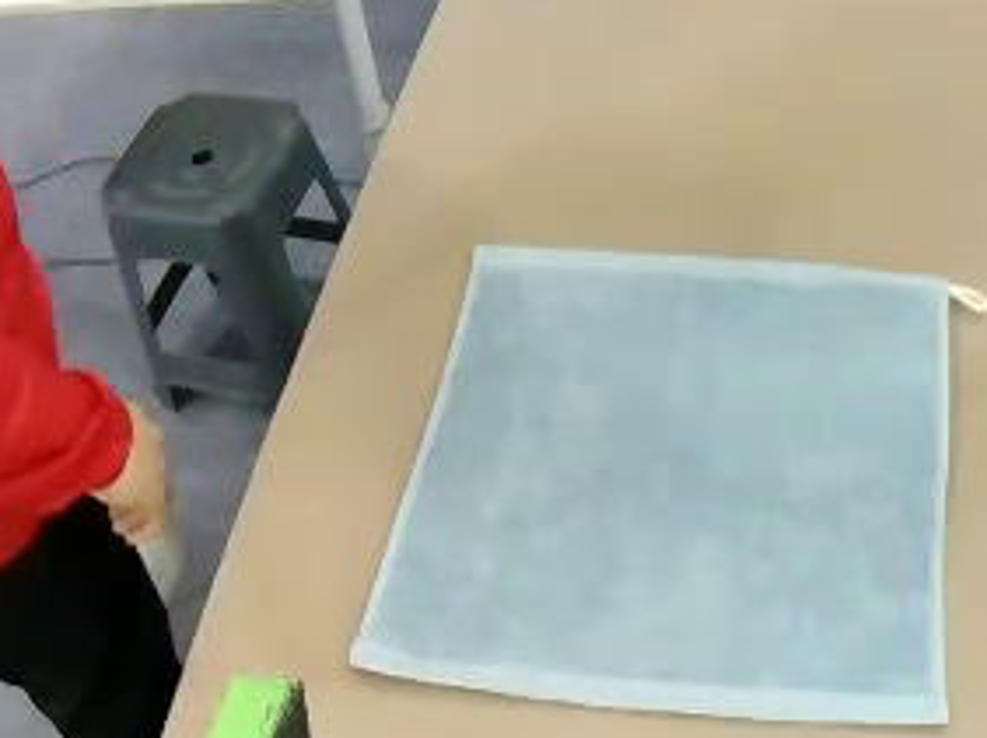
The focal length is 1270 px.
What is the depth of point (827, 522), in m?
0.765
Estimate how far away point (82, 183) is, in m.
2.338
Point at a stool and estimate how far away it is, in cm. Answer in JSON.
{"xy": [232, 173], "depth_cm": 166.9}
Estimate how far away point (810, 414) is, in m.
0.817
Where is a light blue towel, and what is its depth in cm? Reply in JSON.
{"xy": [687, 487], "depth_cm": 78.2}
